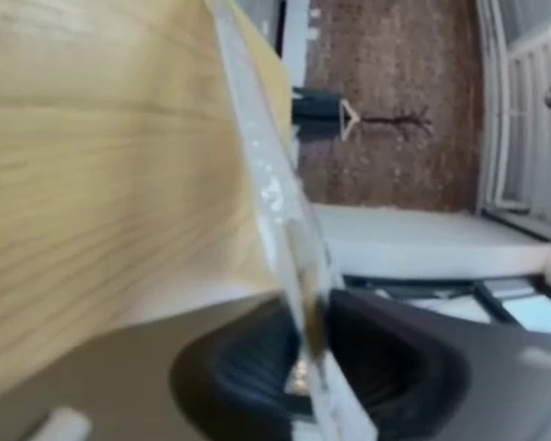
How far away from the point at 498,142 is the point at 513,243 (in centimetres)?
120.6

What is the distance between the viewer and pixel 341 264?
4.956 feet

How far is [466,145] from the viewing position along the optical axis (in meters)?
1.960

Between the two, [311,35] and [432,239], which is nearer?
[432,239]

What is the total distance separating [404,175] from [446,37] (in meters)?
1.846

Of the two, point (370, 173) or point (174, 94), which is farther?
point (370, 173)

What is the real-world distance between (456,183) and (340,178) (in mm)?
1439

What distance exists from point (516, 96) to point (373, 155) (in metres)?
1.994

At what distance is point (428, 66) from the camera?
183.1 cm

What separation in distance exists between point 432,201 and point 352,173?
104.6cm

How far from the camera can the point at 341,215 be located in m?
2.142

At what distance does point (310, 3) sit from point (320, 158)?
2.004m

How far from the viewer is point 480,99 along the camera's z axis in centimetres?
174.7

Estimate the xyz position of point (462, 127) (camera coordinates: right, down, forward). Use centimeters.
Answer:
(217.7, -103.0, 191.9)

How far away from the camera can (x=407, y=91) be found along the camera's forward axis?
199.5 centimetres

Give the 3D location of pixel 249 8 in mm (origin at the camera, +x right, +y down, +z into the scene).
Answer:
(-306, -1823, 1450)

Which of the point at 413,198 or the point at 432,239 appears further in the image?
the point at 413,198

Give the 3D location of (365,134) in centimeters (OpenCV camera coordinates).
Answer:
(100.6, -95.4, 225.8)

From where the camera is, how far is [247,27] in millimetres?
199

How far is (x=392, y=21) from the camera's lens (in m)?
1.774

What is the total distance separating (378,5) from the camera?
5.724 ft
